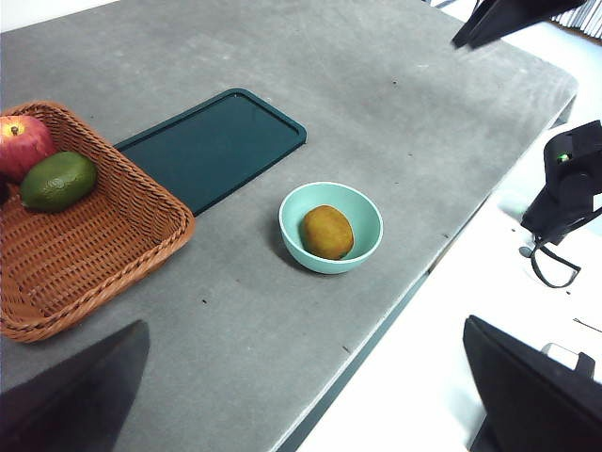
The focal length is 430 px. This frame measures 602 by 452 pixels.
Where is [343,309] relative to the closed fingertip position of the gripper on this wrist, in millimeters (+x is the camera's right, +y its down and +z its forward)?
(39, 63, 352)

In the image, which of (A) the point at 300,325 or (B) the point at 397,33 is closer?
(A) the point at 300,325

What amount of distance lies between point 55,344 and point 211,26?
0.65 m

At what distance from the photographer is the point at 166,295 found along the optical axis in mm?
455

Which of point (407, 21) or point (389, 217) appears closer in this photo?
point (389, 217)

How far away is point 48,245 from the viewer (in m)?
0.46

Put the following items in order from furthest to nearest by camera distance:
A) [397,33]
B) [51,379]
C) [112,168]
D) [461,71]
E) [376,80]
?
1. [397,33]
2. [461,71]
3. [376,80]
4. [112,168]
5. [51,379]

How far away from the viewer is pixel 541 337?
1.583 ft

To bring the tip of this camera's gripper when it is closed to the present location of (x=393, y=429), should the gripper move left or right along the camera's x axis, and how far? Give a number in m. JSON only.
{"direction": "right", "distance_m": 0.079}

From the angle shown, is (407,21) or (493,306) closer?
(493,306)

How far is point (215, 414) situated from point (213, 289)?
13.1 cm

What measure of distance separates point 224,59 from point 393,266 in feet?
1.61

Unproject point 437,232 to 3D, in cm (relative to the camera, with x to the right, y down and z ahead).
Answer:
(17.2, 0.7, 56.8)

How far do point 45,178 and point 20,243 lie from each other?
0.245 feet

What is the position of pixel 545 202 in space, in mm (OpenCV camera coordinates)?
(300, -30, 543)

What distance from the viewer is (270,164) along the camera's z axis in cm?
60.4

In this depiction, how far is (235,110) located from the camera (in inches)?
26.35

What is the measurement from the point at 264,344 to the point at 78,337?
7.04 inches

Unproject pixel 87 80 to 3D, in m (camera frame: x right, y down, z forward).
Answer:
(-0.346, -0.228, 0.671)

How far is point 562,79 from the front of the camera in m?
0.89

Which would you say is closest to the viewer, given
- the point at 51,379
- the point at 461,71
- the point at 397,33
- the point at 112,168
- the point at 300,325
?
the point at 51,379

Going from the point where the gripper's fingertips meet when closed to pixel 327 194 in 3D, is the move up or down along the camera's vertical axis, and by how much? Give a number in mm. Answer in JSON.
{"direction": "up", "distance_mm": 70}

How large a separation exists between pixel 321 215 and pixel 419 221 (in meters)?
0.16

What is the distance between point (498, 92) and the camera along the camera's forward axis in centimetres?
81.8

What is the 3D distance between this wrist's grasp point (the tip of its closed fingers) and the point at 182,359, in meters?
0.33

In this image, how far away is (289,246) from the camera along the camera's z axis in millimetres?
481

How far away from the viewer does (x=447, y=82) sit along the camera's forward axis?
818 mm
